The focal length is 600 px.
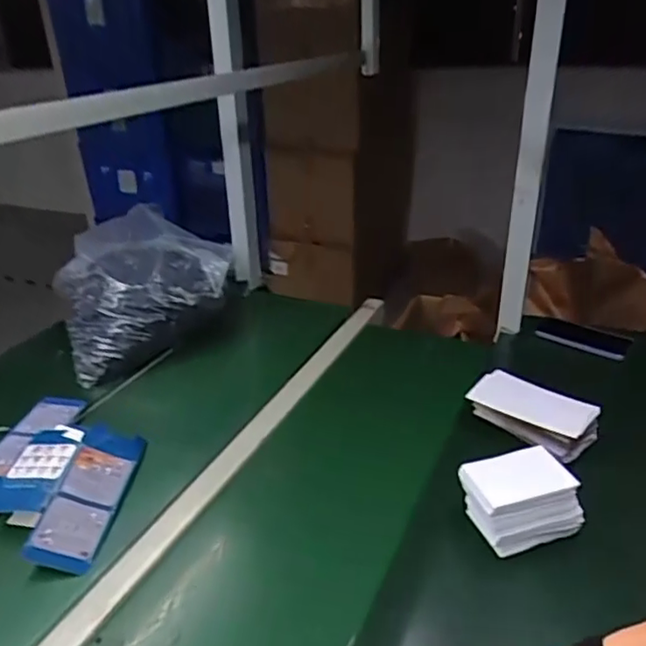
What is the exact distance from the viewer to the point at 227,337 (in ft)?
3.652

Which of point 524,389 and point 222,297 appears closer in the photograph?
point 524,389

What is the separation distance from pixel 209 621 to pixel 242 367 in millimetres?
551

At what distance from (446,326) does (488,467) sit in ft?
3.323

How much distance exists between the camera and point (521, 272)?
51.10 inches

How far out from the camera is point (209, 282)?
107.5 cm

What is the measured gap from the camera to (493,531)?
0.657 meters

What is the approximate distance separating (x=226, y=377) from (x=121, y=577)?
491mm

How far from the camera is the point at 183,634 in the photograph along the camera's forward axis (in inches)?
24.12

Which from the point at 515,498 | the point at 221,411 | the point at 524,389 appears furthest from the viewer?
the point at 221,411

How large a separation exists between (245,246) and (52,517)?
71.0 cm

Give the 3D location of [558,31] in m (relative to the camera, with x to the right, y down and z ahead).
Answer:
(0.422, -0.520, 1.067)

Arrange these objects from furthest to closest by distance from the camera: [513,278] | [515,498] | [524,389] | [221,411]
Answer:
1. [513,278]
2. [221,411]
3. [524,389]
4. [515,498]

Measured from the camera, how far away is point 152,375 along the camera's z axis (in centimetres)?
104.9

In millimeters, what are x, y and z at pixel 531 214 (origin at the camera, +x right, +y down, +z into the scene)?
(399, -207, 1140)

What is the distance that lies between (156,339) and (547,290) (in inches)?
38.14

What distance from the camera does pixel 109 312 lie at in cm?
98.9

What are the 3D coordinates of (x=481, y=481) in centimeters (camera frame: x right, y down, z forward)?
(17.6, 17.6, 66.2)

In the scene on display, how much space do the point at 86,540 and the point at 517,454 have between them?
51.4 centimetres

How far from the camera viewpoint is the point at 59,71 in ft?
7.279

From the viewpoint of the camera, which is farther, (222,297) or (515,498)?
(222,297)

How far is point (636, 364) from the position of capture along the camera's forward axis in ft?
3.284

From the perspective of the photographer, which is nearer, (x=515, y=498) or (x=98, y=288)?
(x=515, y=498)
